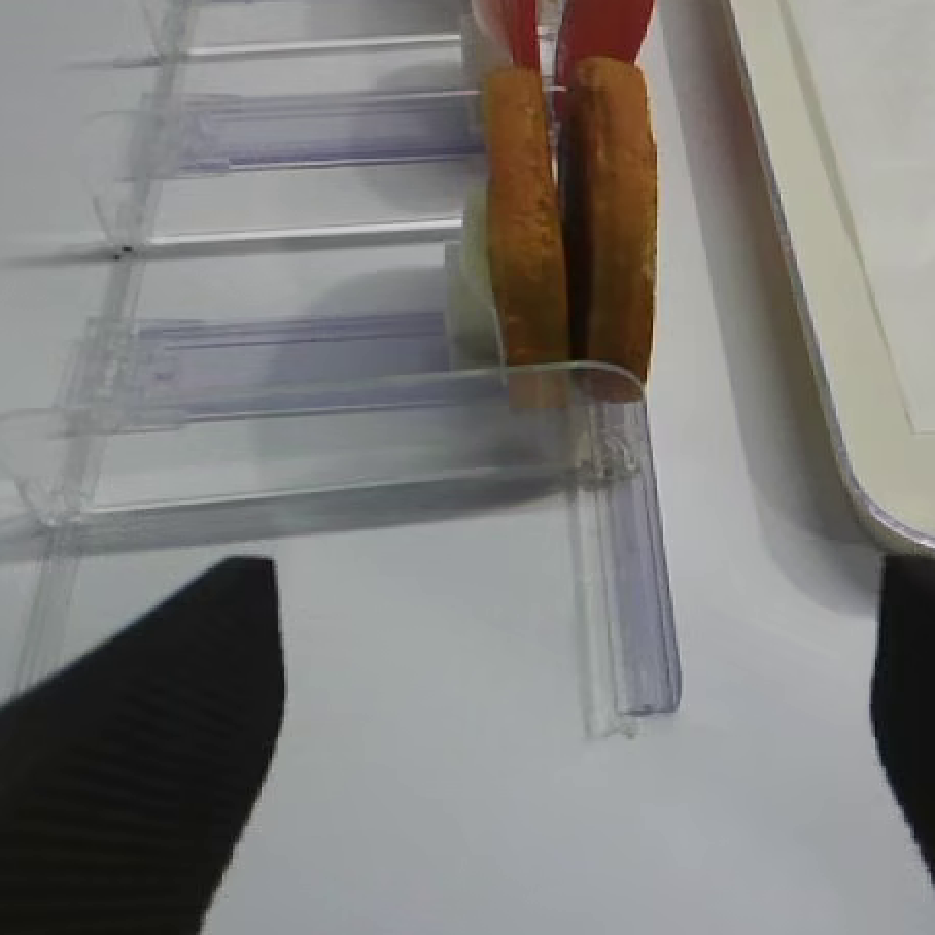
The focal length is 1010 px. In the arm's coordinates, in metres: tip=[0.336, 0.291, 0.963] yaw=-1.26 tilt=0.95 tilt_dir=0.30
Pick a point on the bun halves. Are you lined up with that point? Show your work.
Bun halves: at (571, 223)
Going straight down, the gripper lands at: (568, 852)
Offset right in the image: about 0.000 m
Offset up in the image: about 0.142 m
Image right, in the arm's axes = (cos(yaw), sin(yaw)) = (cos(-1.26), sin(-1.26)) = (0.306, -0.952)
Image up, in the arm's axes = (-sin(yaw), cos(yaw)) = (0.952, 0.306)
Move = offset right * image right + offset up * image up = 0.000 * (0.306, -0.952) + 0.142 * (0.952, 0.306) = (0.135, 0.043) m
Target = tip + move = (0.336, 0.291) + (0.135, 0.043) = (0.471, 0.334) m
Length of the move = sqrt(0.135^2 + 0.043^2) = 0.142 m
Lined up (within 0.02 m)? 0.142 >= 0.02, so no
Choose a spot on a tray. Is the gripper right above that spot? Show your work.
Tray: at (884, 431)
Going straight down, the gripper lands at: (568, 852)
Offset right in the image: about 0.101 m
Offset up in the image: about 0.121 m
Image right, in the arm's axes = (cos(yaw), sin(yaw)) = (cos(-1.26), sin(-1.26)) = (0.306, -0.952)
Image up, in the arm's axes = (-sin(yaw), cos(yaw)) = (0.952, 0.306)
Move = offset right * image right + offset up * image up = 0.101 * (0.306, -0.952) + 0.121 * (0.952, 0.306) = (0.146, -0.059) m
Target = tip + move = (0.336, 0.291) + (0.146, -0.059) = (0.482, 0.232) m
Length of the move = sqrt(0.146^2 + (-0.059)^2) = 0.157 m
Lined up (within 0.02 m)? 0.157 >= 0.02, so no
